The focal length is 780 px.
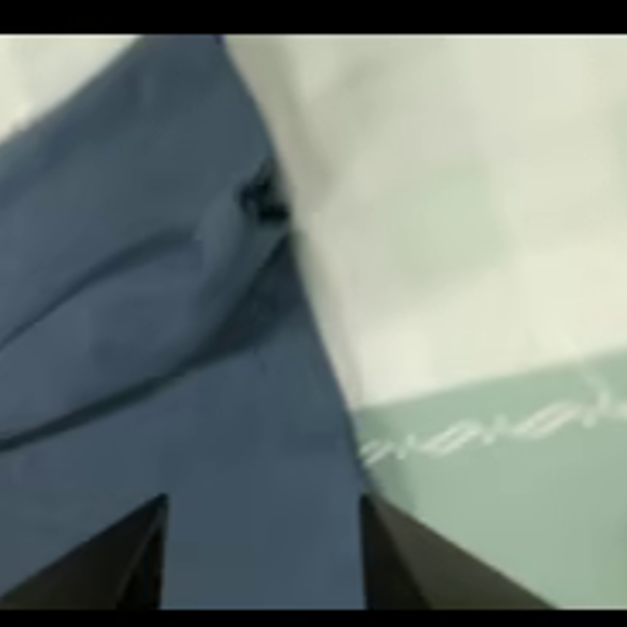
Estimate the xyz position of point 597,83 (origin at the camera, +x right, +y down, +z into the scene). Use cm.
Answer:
(8.8, -7.1, 25.8)

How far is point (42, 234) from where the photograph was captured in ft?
1.243

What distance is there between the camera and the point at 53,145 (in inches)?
14.39

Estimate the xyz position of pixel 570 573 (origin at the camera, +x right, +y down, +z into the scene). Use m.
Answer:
(0.090, 0.092, 0.278)

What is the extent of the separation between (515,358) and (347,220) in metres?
0.081

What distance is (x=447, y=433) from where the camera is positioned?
0.295 m

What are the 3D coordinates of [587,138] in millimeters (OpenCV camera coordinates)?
(87, -55, 261)

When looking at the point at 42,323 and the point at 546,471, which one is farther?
the point at 42,323

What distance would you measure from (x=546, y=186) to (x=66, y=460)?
10.66 inches

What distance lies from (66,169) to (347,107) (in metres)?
0.143

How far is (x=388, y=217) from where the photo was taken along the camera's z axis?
11.69 inches

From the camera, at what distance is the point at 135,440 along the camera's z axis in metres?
0.373

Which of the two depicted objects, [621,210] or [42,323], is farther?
[42,323]

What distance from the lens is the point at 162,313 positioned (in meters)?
0.351

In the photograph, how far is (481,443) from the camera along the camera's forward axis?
288 mm

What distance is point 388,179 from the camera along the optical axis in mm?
295

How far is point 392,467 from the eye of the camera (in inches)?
12.12

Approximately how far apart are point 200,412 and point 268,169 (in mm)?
113

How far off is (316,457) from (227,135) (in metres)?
0.138

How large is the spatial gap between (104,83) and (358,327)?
0.157m
